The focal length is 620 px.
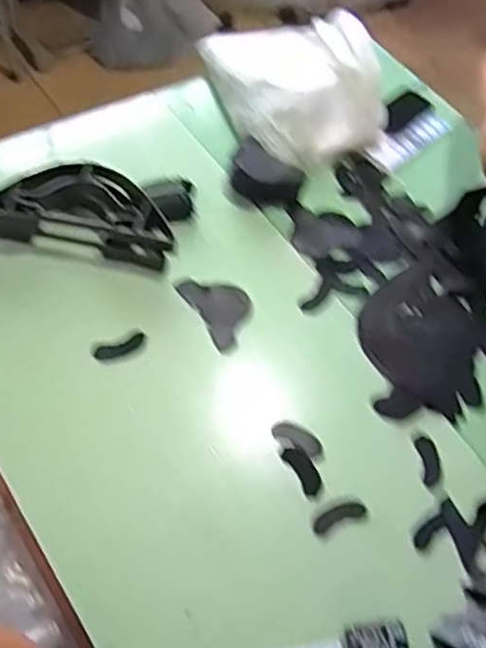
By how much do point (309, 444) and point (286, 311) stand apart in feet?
0.66

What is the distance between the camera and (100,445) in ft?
2.62

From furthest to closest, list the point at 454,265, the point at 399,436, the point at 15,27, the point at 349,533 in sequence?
1. the point at 15,27
2. the point at 454,265
3. the point at 399,436
4. the point at 349,533

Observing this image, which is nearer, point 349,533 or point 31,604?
point 31,604

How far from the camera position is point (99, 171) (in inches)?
36.40

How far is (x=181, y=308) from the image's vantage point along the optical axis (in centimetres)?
87.4

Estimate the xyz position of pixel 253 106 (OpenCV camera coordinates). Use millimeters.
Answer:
(17, -371, 1059)

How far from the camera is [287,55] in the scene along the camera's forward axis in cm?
117.1

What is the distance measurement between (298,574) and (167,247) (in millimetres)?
459

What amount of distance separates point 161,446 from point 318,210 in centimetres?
47.3

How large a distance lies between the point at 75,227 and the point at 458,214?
611mm

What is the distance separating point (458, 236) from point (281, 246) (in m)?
0.29

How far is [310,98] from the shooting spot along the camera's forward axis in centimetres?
105.8

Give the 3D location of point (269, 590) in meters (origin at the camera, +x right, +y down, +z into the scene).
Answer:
(0.030, 0.302, 0.712)

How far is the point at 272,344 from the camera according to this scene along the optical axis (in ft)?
2.85

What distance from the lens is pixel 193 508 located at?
77.0cm

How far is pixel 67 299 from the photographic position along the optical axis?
854 millimetres

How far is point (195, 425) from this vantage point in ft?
2.66

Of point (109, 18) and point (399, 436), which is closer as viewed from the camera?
point (399, 436)

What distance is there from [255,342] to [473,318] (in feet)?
1.15

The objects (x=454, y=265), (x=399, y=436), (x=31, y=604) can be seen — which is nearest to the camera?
(x=31, y=604)

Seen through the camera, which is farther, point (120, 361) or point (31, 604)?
point (120, 361)

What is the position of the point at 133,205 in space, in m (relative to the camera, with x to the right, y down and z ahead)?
(-0.157, -0.170, 0.889)
